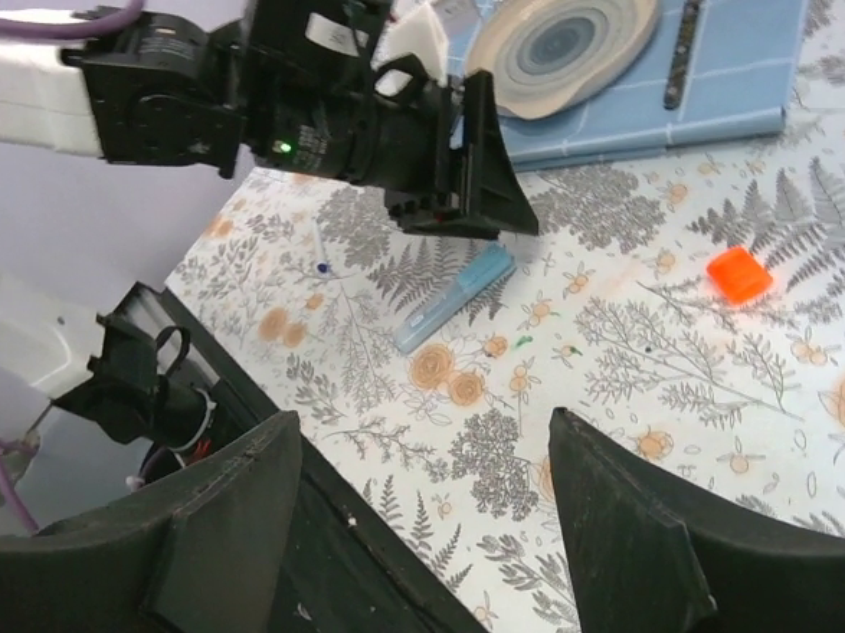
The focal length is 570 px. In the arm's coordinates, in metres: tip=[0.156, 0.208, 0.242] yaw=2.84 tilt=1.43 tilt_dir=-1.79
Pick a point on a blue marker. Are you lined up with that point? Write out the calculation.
Blue marker: pixel (495, 262)
Going straight down, the gripper lands at: (636, 564)
Gap right in the picture ≈ -0.065 m
Gap up in the picture ≈ 0.234 m
Picture right, in the arm's axes = (cos(yaw), sin(yaw)) = (cos(2.84), sin(2.84)) = (-0.955, 0.297)
Picture up, in the arm's axes = (-sin(yaw), cos(yaw)) = (-0.297, -0.955)
Move = gap right × picture right + gap up × picture up = -0.065 × (-0.955, 0.297) + 0.234 × (-0.297, -0.955) = (-0.007, -0.243) m
New position = tip + move = (0.156, 0.208) + (-0.007, -0.243) = (0.149, -0.035) m
Distance to move = √((-0.007)² + (-0.243)²) = 0.243 m
Lined up (within 0.02 m)? 0.243 ≥ 0.02, so no
